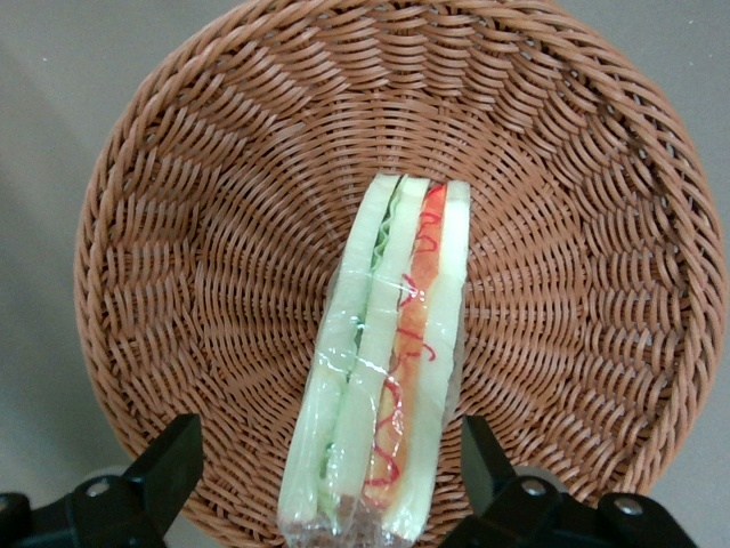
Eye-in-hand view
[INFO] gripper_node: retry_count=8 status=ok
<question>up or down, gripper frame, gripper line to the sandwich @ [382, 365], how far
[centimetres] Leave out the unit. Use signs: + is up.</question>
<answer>2.3</answer>
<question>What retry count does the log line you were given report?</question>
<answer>The log line reports a retry count of 8.</answer>
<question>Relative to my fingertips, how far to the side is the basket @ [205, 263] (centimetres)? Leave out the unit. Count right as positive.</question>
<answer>-7.8</answer>
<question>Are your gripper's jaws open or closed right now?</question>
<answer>open, set apart</answer>
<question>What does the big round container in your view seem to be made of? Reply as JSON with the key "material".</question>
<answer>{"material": "woven wicker"}</answer>
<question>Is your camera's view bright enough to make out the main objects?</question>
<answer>Yes, the lighting is bright enough to see the main objects clearly.</answer>
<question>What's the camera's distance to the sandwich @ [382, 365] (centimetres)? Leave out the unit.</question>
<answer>15.6</answer>
